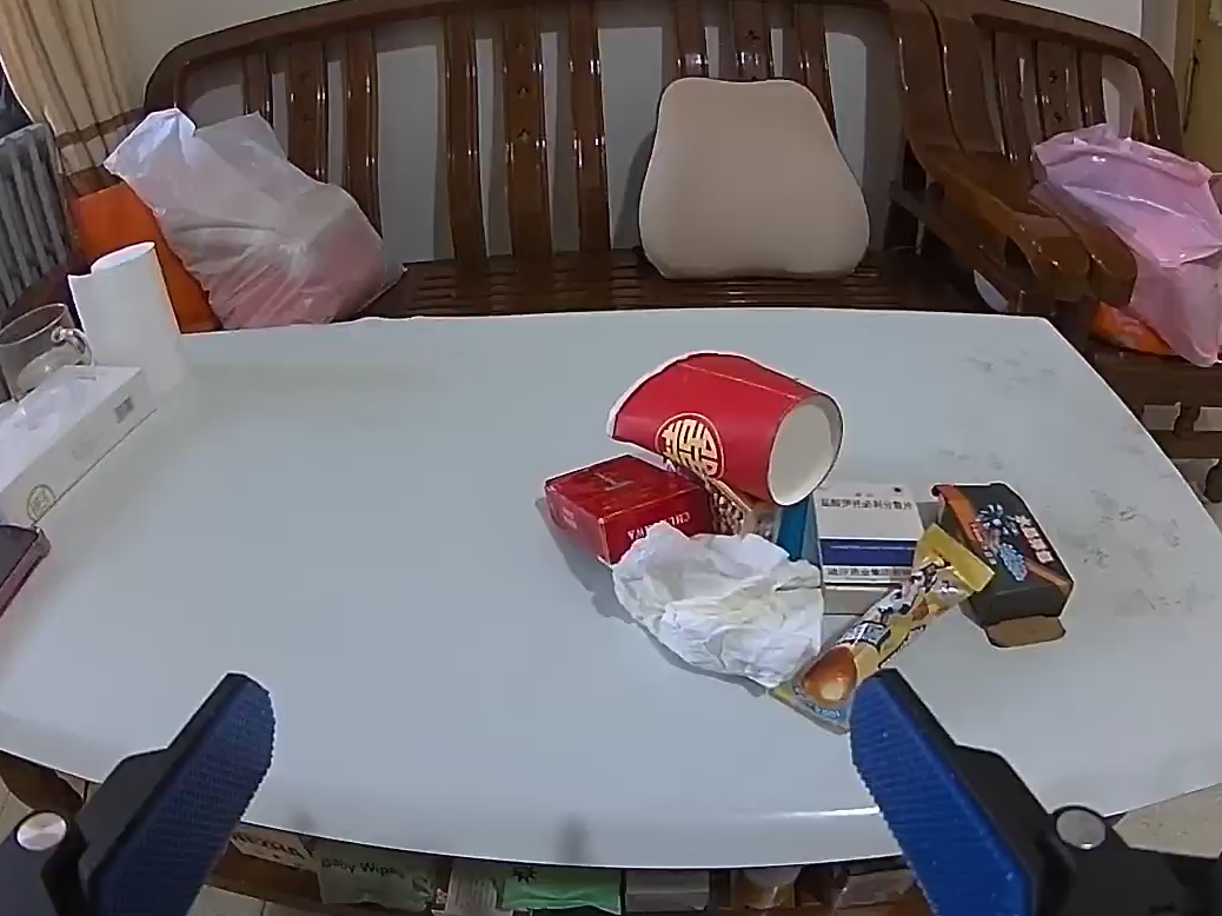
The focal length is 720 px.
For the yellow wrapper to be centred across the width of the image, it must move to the left.
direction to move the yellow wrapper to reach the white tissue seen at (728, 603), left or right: left
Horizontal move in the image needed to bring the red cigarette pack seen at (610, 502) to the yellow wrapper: right.
